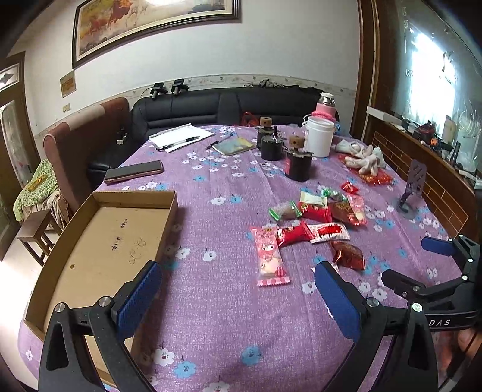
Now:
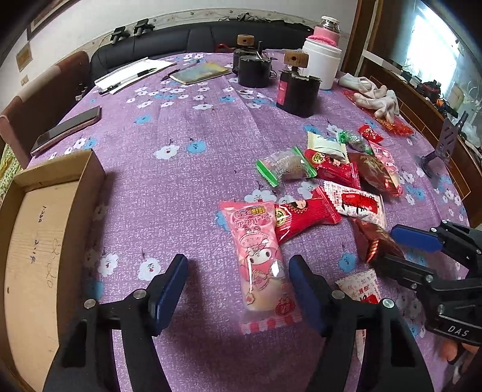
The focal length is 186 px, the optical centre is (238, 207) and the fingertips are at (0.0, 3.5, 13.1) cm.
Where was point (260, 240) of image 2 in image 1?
[268, 241]
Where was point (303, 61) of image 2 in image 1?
[300, 143]
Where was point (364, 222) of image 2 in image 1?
[335, 241]
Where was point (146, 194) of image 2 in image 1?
[207, 221]
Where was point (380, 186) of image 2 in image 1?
[346, 220]
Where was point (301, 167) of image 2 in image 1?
[293, 211]
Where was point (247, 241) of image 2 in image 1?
[262, 241]
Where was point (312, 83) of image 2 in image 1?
[307, 158]
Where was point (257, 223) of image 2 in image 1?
[267, 234]
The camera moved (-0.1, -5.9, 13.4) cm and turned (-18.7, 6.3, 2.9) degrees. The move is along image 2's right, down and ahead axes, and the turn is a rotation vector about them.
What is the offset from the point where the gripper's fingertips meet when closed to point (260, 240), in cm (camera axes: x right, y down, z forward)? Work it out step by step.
In image 1: (268, 241)
Lens distortion: small
With the camera's turn undone = (268, 241) rotated by (18.7, -6.3, -2.9) degrees = (247, 179)
Disparity in y = 179 − 240 = -61 px
Pixels from centre = 179 − 207 = -28 px
Depth = (focal length × move down − pixels from centre × move ahead) ÷ disparity = (186 × (-5.9) − (-28) × 13.4) ÷ (-61) = (-1097.4 − (-375.2)) ÷ (-61) = -722.2 ÷ (-61) = 11.8 cm
Right of the camera = (x − centre x) × depth ÷ focal length = (260 − 238) × 11.8 ÷ 186 = 1.4 cm
Down from the camera = (y − centre y) × depth ÷ focal length = (240 − 207) × 11.8 ÷ 186 = 2.1 cm
From the fingertips = (right, down, depth) − fingertips = (1.4, 2.1, 11.8) − (0.0, 3.5, 13.1) = (1.4, -1.4, -1.3) cm
If I closed now, would that point be between the fingertips? maybe
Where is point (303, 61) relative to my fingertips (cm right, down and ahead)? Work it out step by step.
In image 1: (300, 143)
Lens distortion: too large to triangulate
Depth by eye ≈ 17.9 cm
Right of the camera ≈ 8.7 cm
Down from the camera ≈ -19.6 cm
From the fingertips = (right, down, depth) − fingertips = (8.7, -19.6, 17.9) − (0.0, 3.5, 13.1) = (8.7, -23.1, 4.8) cm
If I closed now, would that point be between the fingertips? no
